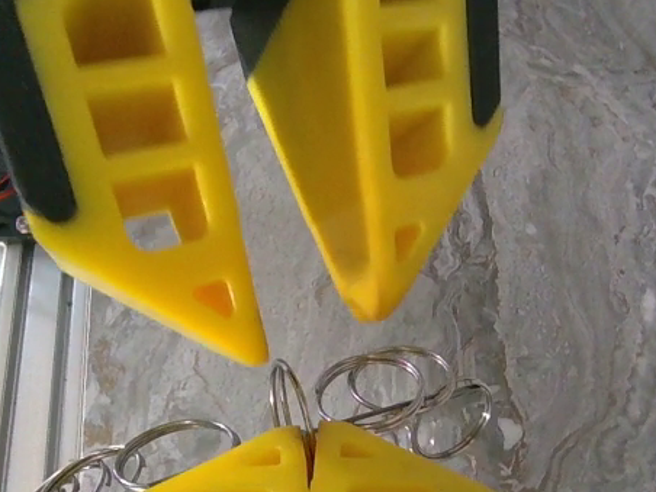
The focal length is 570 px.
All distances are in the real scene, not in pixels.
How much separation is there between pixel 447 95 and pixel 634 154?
567 mm

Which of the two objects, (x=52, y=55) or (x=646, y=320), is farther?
(x=646, y=320)

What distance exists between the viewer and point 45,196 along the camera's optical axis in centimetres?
6.6

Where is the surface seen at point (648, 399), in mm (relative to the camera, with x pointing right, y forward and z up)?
(245, 444, -118)

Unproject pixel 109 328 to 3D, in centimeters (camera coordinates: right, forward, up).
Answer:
(-15.3, 38.9, -5.8)

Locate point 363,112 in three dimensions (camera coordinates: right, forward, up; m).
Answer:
(0.005, 0.082, 0.019)

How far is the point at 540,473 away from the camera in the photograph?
1.313 feet

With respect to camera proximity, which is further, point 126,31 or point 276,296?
point 276,296

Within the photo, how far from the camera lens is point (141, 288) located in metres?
0.07

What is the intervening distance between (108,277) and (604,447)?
0.44m

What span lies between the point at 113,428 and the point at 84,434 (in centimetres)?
1.8

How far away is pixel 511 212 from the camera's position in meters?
0.51

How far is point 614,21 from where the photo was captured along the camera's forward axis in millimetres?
675

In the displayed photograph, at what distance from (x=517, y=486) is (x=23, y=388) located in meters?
0.34

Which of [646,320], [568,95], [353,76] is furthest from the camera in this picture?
[568,95]

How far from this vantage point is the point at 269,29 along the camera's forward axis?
0.352ft

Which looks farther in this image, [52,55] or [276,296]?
[276,296]

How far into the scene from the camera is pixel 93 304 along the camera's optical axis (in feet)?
1.29

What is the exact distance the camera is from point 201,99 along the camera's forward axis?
0.238 ft

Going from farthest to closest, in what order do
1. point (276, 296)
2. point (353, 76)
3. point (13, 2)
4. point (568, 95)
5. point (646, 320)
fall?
1. point (568, 95)
2. point (646, 320)
3. point (276, 296)
4. point (353, 76)
5. point (13, 2)

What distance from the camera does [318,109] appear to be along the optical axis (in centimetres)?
9.5

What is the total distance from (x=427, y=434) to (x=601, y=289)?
20.7 centimetres

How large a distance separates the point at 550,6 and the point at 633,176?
0.24m
